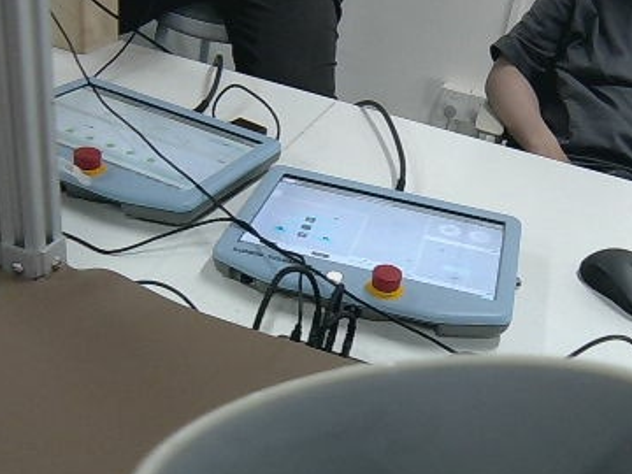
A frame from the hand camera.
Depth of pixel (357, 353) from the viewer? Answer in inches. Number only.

28.3

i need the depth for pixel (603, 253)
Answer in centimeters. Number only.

88.1

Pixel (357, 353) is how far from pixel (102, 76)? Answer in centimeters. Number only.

66.6

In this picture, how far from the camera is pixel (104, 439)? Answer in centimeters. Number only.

47.7

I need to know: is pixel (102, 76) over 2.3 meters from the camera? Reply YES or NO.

NO.

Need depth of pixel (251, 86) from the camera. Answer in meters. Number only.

1.238

